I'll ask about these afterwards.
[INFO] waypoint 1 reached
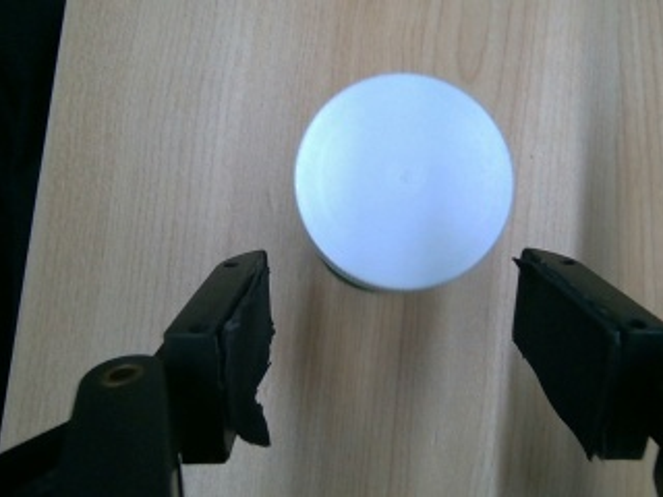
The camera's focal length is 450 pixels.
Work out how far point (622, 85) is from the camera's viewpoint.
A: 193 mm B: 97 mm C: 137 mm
C

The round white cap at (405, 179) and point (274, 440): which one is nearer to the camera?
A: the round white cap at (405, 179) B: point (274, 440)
A

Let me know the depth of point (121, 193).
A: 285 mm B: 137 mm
B

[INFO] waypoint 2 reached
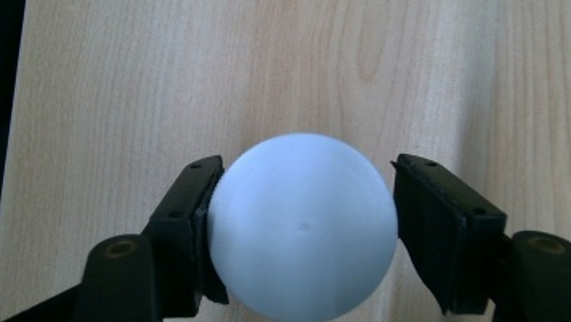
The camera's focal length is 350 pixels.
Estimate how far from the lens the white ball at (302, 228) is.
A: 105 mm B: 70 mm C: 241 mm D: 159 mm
B

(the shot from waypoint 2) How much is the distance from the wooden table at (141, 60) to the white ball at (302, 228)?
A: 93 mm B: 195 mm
A

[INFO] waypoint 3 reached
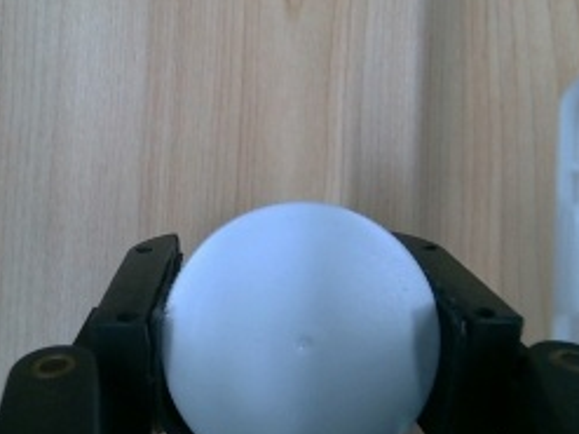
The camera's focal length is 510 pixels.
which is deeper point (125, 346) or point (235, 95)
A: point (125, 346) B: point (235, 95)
B

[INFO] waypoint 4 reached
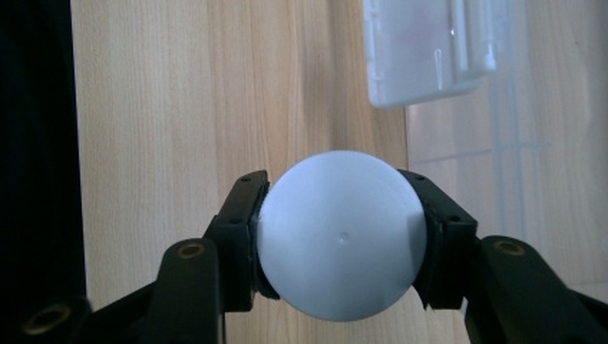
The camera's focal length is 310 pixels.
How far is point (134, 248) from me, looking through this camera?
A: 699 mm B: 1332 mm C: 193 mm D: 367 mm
C

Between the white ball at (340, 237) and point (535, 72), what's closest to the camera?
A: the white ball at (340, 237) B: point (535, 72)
A

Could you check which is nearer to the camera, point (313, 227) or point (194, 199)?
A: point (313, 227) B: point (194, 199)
A

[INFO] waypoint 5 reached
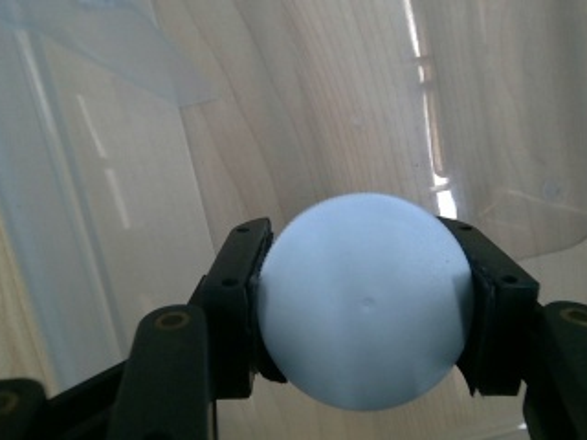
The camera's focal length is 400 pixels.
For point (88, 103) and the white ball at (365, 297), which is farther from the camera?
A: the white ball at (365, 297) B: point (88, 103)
B

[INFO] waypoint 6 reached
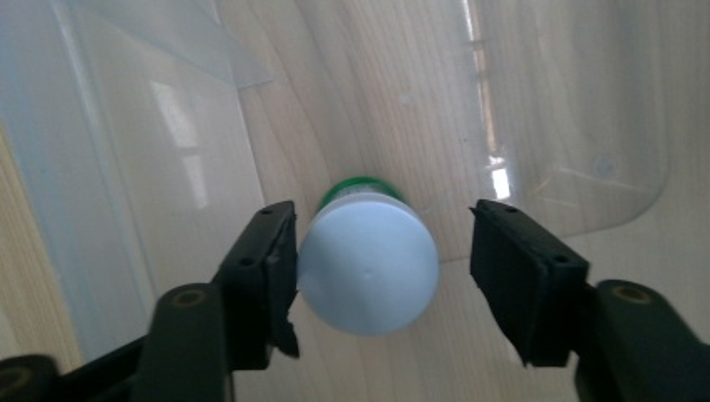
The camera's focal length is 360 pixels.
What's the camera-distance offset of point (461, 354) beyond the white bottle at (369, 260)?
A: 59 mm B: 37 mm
A

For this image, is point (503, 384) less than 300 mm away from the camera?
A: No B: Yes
B

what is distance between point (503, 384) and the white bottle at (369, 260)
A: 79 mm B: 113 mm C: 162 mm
B

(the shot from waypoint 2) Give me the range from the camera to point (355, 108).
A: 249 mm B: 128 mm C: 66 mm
B

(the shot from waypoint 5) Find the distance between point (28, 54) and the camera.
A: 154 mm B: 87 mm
A

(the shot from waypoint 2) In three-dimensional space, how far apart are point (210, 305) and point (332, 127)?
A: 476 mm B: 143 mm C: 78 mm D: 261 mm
C

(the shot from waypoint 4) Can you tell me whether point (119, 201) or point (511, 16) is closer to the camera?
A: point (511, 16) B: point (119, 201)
B

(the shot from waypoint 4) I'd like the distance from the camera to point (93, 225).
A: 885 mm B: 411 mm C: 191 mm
C

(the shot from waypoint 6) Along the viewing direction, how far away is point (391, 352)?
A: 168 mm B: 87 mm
A

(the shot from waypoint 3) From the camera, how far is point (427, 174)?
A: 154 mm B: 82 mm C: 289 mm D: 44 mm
A

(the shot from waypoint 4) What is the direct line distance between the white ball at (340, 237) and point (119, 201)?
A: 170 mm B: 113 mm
A

